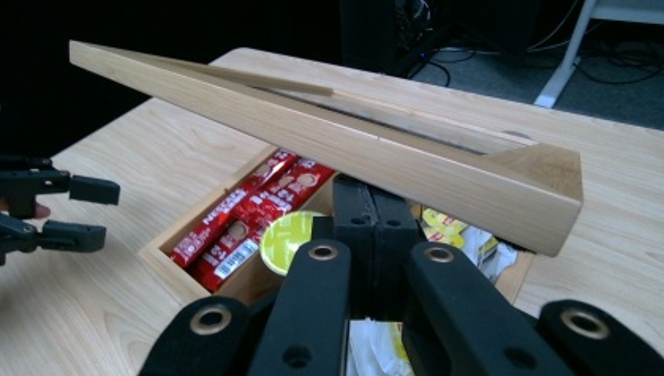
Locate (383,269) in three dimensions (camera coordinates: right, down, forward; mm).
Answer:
(12, 19, 81)

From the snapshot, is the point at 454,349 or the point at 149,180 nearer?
the point at 454,349

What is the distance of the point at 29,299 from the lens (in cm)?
32.8

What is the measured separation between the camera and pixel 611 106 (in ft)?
4.583

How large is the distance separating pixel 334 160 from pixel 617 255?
289 mm

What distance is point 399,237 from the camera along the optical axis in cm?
7.9

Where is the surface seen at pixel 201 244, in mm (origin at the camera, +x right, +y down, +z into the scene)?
(-95, 41, 249)

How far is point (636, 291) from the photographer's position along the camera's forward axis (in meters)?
0.250

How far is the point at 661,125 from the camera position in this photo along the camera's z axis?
4.201 feet

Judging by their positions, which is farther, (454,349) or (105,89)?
(105,89)

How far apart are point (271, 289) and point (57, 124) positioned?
97.3cm

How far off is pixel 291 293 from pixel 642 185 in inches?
15.37

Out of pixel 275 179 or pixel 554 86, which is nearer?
pixel 275 179

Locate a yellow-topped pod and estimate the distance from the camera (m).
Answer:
(286, 236), 0.227 m

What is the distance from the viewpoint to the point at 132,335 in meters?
0.286

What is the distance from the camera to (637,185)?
31.6 cm

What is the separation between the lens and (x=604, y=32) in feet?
5.688

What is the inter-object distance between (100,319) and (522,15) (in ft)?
5.604
